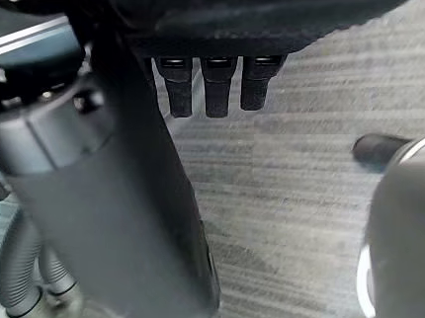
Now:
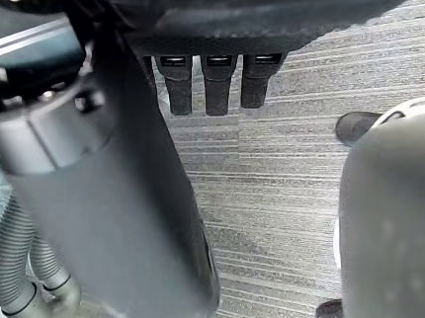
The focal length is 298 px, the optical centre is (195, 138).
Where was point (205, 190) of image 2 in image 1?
[214, 203]
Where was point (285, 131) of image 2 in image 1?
[300, 149]
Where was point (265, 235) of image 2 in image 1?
[275, 254]
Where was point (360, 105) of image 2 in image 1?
[379, 127]
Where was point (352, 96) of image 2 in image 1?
[372, 117]
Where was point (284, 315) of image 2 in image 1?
out of view
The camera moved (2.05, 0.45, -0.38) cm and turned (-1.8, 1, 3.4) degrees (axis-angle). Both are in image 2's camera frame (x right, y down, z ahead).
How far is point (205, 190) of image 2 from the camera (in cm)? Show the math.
Same point in image 1: (214, 203)
Lens distortion: small
Corrected for the turn = (214, 203) rotated by (1.8, -1, -3.4) degrees = (212, 192)
Disparity in x = 212 - 205 = 7 px, too small to triangulate
Estimated depth ≈ 69.3 cm
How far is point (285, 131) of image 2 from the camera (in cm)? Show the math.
Same point in image 1: (300, 149)
Lens distortion: small
Corrected for the turn = (300, 149) rotated by (1.8, -1, -3.4) degrees = (294, 134)
Disparity in x = 294 - 285 = 9 px, too small to triangulate
Estimated depth ≈ 62.0 cm
